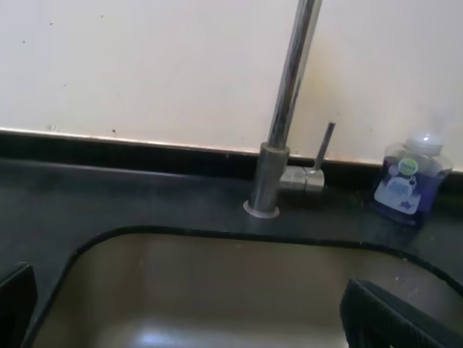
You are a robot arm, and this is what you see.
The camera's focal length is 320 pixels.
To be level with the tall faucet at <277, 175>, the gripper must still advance 11.1 in.
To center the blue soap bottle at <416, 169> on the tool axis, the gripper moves 11.9 in right and 4.7 in down.
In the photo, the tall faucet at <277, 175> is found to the right of the gripper.
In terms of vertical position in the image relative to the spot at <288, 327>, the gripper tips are further up.
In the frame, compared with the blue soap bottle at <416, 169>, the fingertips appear lower.
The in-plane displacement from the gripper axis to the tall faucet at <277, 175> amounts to 4.2 in right and 4.5 in down.
